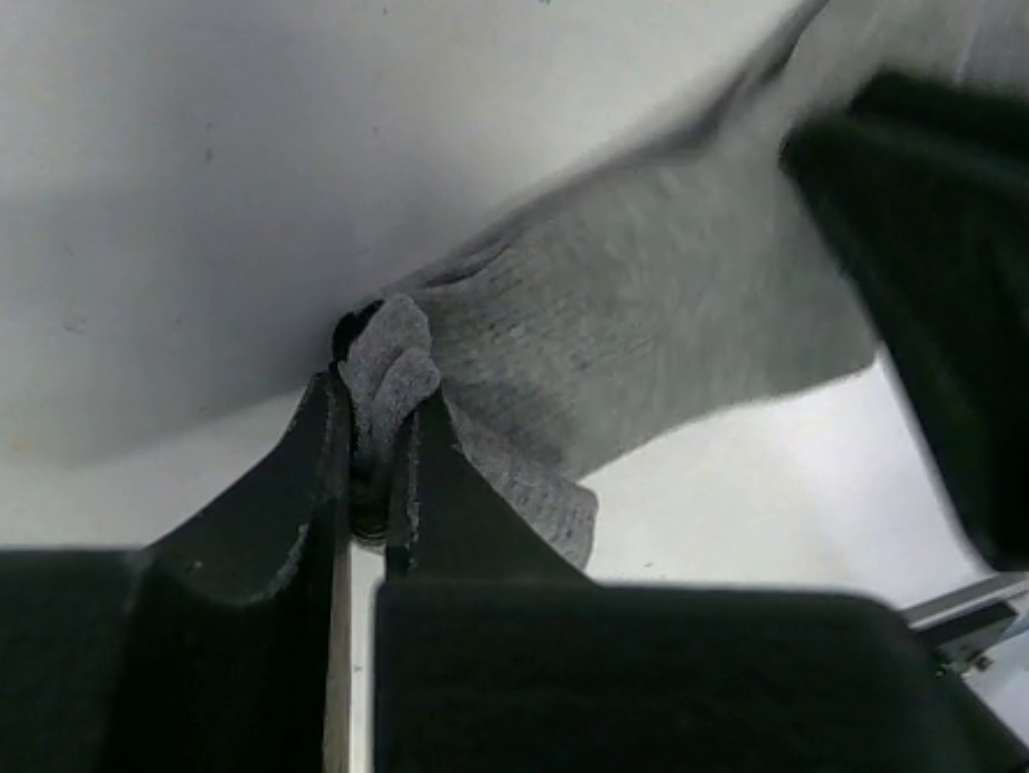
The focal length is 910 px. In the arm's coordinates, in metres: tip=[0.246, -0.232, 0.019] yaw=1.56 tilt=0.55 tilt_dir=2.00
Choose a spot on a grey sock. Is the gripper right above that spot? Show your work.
Grey sock: at (655, 297)
Going straight down, the gripper lands at: (354, 350)
Error right in the image ≈ 0.058 m
Error up in the image ≈ -0.001 m
Image right, in the arm's axes = (cos(yaw), sin(yaw)) = (cos(1.56), sin(1.56)) = (0.011, 1.000)
Image up, in the arm's axes = (-sin(yaw), cos(yaw)) = (-1.000, 0.011)
Move = error right × image right + error up × image up = 0.058 × (0.011, 1.000) + (-0.001) × (-1.000, 0.011) = (0.002, 0.058) m
New position = tip + move = (0.246, -0.232) + (0.002, 0.058) = (0.248, -0.174) m
Distance to move = √(0.002² + 0.058²) = 0.058 m
Lined up (within 0.02 m)? 0.058 ≥ 0.02, so no
